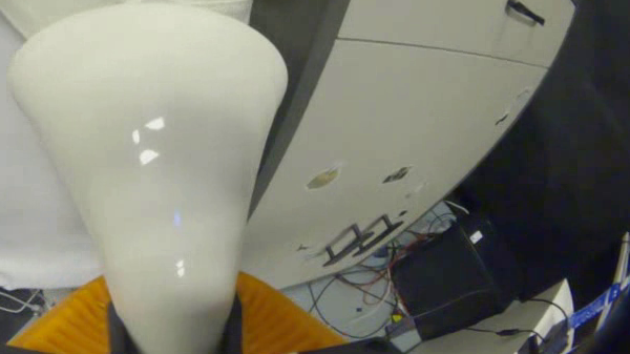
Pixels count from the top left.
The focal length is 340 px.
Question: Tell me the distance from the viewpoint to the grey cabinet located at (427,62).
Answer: 263 millimetres

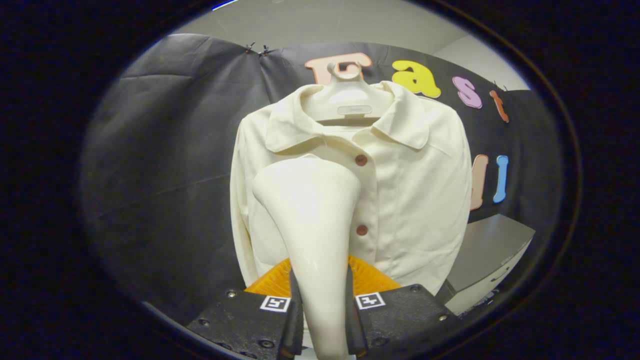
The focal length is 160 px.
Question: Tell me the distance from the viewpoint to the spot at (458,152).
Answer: 186 millimetres

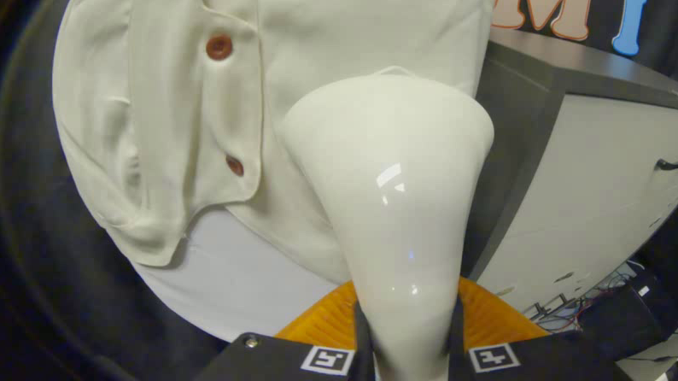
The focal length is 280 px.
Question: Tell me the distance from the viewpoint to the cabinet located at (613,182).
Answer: 163 millimetres

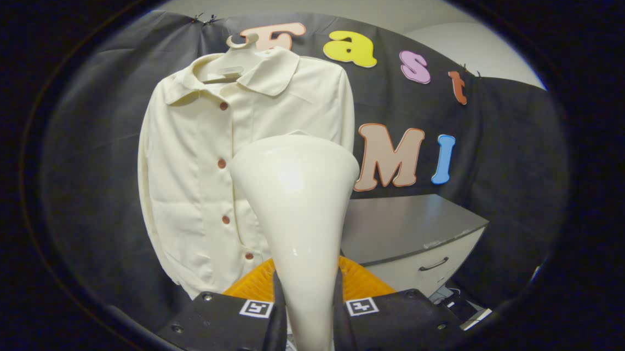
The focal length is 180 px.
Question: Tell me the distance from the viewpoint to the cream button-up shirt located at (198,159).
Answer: 242 millimetres

